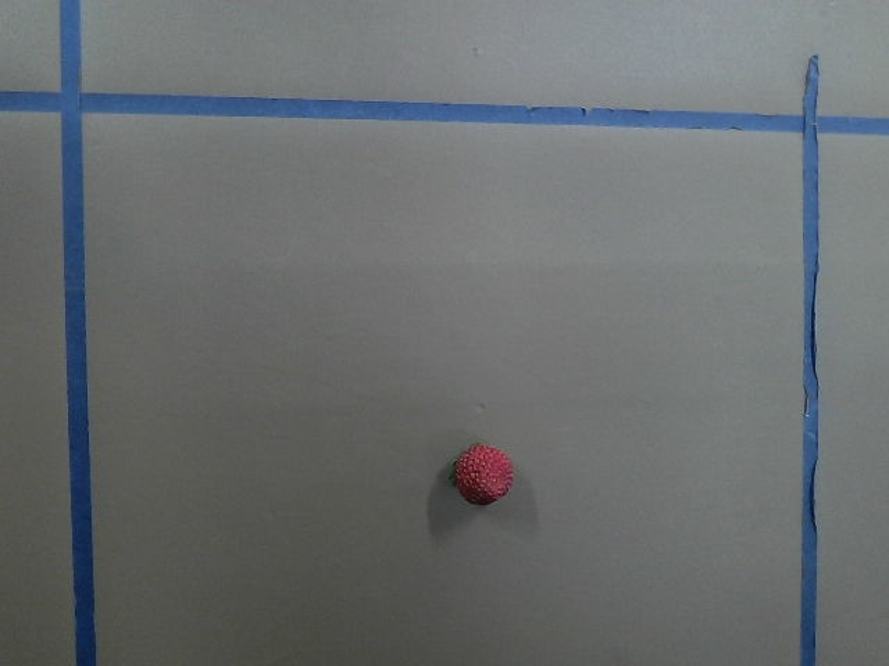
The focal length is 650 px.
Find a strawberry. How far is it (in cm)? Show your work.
Pixel: (482, 471)
Opposite edges: (462, 453), (504, 494)
Span in pixels = sqrt((504 - 462)^2 + (494 - 453)^2) = 59 px
Physical span ≈ 3.0 cm
Depth = focal length * physical span / span in pixels = 650 * 3.0 / 59 = 33.1 cm
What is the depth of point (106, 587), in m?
0.327
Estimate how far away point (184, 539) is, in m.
0.332
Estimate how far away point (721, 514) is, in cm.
36.9
